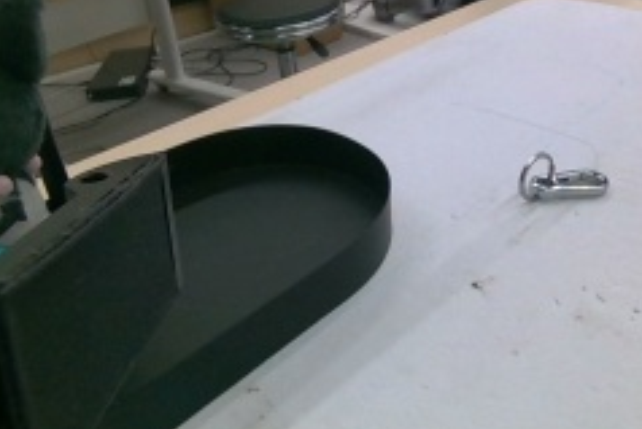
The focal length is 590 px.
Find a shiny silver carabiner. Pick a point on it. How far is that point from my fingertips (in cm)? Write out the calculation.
Where the fingertips would meet: pixel (446, 184), depth ≈ 11.4 cm
Shiny silver carabiner: pixel (581, 182), depth ≈ 36.2 cm
Ahead = object depth - fingertip depth = 36.2 - 11.4 = 24.8 cm
Right of the fingertips ≈ 10.4 cm
Down from the fingertips ≈ 1.5 cm
Distance = sqrt(ahead^2 + right^2 + down^2) = sqrt(24.8^2 + 10.4^2 + 1.5^2) = 26.9 cm
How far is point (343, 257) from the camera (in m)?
0.27
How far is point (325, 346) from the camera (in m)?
0.26
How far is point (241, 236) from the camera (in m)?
0.33
